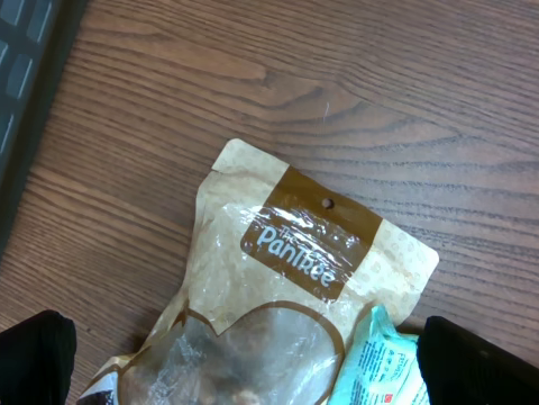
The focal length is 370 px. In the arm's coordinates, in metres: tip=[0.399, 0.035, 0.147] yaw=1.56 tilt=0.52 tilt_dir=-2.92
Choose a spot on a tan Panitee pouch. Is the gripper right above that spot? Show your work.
Tan Panitee pouch: pixel (300, 259)
Going straight down, the gripper lands at: (268, 268)
Offset right in the picture ≈ 0.019 m
Offset up in the picture ≈ 0.005 m
Picture right, in the arm's axes = (cos(yaw), sin(yaw)) = (cos(1.56), sin(1.56)) = (0.011, 1.000)
Picture up, in the arm's axes = (-sin(yaw), cos(yaw)) = (-1.000, 0.011)
Move = offset right × picture right + offset up × picture up = 0.019 × (0.011, 1.000) + 0.005 × (-1.000, 0.011) = (-0.005, 0.019) m
Goal = tip + move = (0.399, 0.035) + (-0.005, 0.019) = (0.394, 0.054) m
Length of the move = √((-0.005)² + 0.019²) = 0.01965 m
Lined up (within 0.02 m)? 0.01965 < 0.02, so yes
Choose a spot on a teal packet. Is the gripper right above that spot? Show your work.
Teal packet: pixel (380, 378)
Going straight down, the gripper lands at: (268, 268)
Offset right in the picture ≈ 0.064 m
Offset up in the picture ≈ -0.059 m
Picture right, in the arm's axes = (cos(yaw), sin(yaw)) = (cos(1.56), sin(1.56)) = (0.011, 1.000)
Picture up, in the arm's axes = (-sin(yaw), cos(yaw)) = (-1.000, 0.011)
Move = offset right × picture right + offset up × picture up = 0.064 × (0.011, 1.000) + (-0.059) × (-1.000, 0.011) = (0.060, 0.063) m
Goal = tip + move = (0.399, 0.035) + (0.060, 0.063) = (0.459, 0.098) m
Length of the move = √(0.060² + 0.063²) = 0.087 m
Lined up (within 0.02 m)? 0.087 ≥ 0.02, so no
